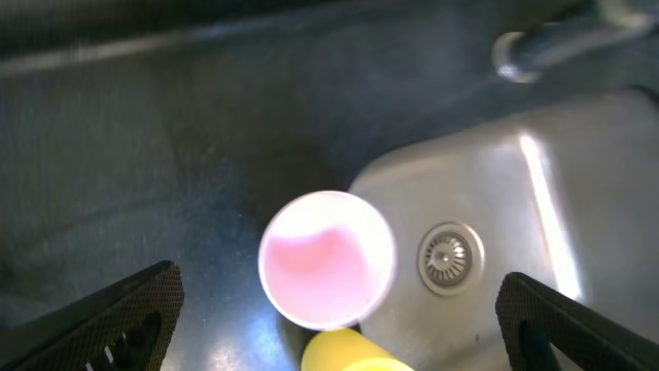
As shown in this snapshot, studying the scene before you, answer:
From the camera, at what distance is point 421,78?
31.7cm

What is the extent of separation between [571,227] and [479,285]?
139 millimetres

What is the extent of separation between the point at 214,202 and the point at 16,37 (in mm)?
170

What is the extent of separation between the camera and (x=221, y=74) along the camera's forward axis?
0.263 meters

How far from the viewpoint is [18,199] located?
218 millimetres

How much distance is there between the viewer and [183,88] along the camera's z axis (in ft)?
0.833

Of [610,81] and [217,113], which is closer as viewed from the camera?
[217,113]

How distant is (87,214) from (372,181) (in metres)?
0.218

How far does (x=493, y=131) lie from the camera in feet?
1.106

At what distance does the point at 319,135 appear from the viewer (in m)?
0.284

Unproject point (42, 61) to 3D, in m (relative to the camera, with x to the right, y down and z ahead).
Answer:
(-0.193, -0.086, 0.227)

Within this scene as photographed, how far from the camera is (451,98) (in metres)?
0.326

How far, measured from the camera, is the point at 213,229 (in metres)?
0.253

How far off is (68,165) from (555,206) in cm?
44.6

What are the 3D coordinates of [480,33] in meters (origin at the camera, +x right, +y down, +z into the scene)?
(0.162, -0.158, 0.341)

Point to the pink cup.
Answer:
(326, 260)
